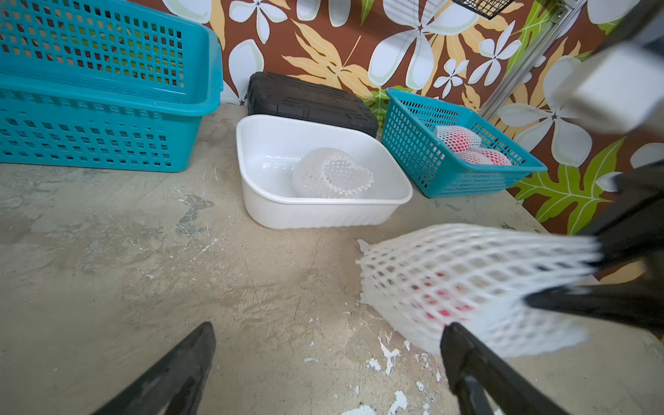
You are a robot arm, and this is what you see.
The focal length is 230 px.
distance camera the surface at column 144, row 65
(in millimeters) 373 mm.
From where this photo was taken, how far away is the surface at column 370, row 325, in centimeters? 25.4 cm.
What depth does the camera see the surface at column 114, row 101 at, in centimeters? 19.2 cm.
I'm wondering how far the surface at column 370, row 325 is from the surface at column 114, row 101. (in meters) 0.308 m.
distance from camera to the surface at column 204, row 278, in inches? 8.9 in.
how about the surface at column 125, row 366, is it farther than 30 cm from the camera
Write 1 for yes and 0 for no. 0
